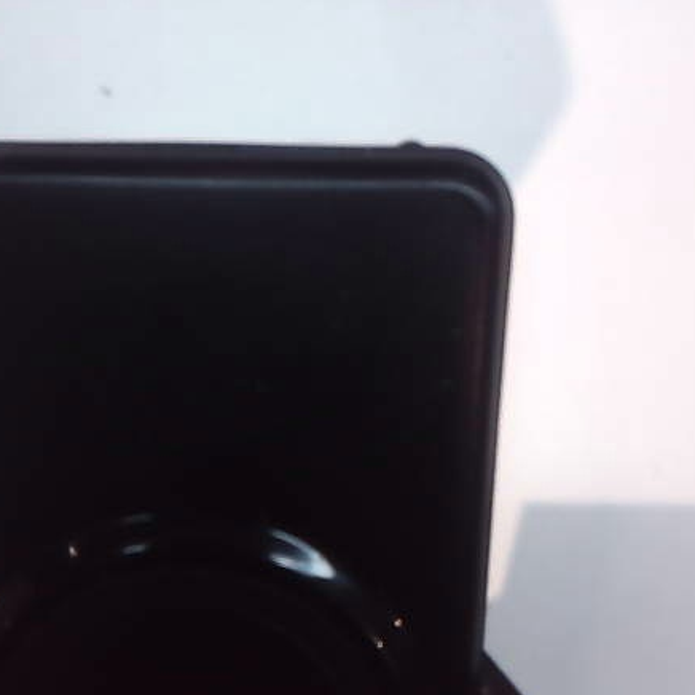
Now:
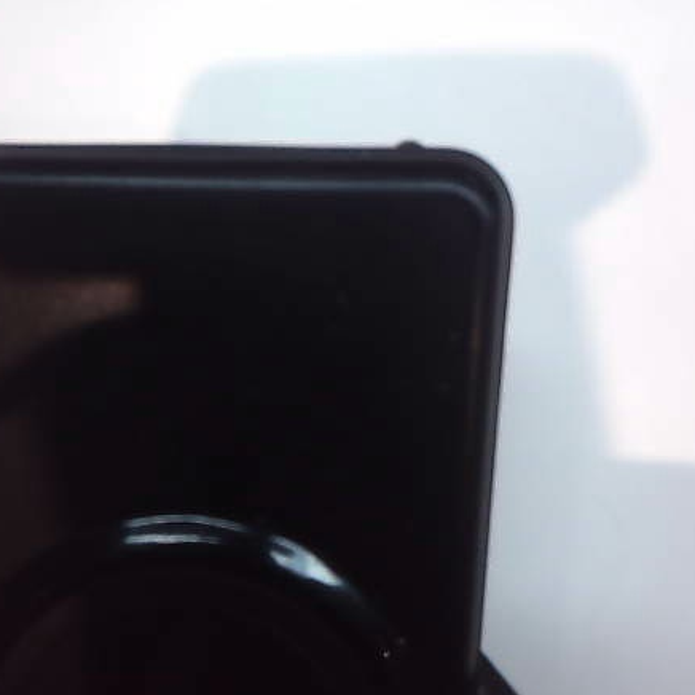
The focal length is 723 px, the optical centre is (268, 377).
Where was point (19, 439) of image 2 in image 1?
moved
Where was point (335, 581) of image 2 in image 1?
moved
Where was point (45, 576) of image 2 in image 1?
on the gripper
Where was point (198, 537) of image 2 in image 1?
moved
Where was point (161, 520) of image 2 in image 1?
moved
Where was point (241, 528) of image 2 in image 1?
moved
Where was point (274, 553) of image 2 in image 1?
moved
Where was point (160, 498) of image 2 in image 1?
moved
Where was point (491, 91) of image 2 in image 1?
out of view
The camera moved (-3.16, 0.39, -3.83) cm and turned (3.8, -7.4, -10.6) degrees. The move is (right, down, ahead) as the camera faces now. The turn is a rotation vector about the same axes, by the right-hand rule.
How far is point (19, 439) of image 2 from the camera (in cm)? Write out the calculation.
In image 1: it moved, so can't triangulate
Estimated depth ≈ 7.8 cm
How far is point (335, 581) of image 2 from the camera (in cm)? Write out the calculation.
In image 1: it moved, so can't triangulate
Estimated depth ≈ 7.7 cm
